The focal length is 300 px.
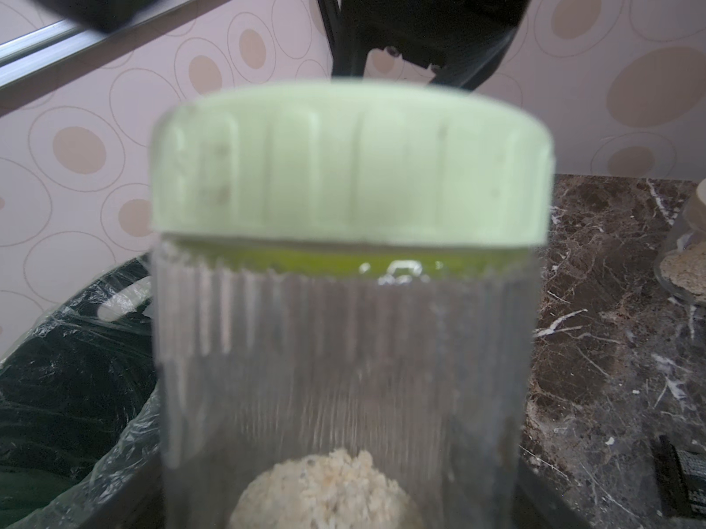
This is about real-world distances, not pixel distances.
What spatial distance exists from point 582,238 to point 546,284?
98 millimetres

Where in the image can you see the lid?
[349,161]

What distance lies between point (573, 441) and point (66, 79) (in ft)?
2.318

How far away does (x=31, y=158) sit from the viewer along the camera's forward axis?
35.4cm

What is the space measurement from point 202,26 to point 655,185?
0.745 m

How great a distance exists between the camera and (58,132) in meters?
0.368

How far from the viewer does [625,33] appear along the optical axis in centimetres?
45.0

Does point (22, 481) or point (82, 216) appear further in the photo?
point (82, 216)

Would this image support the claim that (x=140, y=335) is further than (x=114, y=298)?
Yes

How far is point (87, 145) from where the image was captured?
0.394 metres

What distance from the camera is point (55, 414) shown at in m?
0.234

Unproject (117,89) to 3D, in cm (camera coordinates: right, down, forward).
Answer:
(-34.3, -23.8, 40.6)

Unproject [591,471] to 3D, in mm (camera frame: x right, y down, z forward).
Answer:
(213, 174, 282)

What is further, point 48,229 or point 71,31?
point 48,229

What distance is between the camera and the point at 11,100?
0.329 metres

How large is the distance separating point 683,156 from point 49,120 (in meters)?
0.926

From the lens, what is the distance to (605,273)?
405mm

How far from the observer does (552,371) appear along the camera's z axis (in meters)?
0.345
